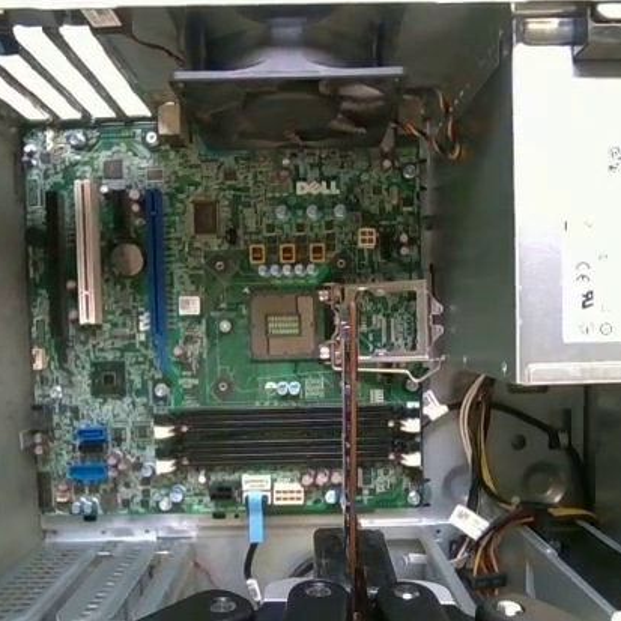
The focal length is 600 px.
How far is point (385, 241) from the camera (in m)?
0.368
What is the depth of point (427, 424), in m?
0.373
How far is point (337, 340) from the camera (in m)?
0.367
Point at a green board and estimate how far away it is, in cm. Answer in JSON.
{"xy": [254, 238], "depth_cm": 36.9}
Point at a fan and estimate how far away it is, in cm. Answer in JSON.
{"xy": [292, 78], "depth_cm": 22.9}
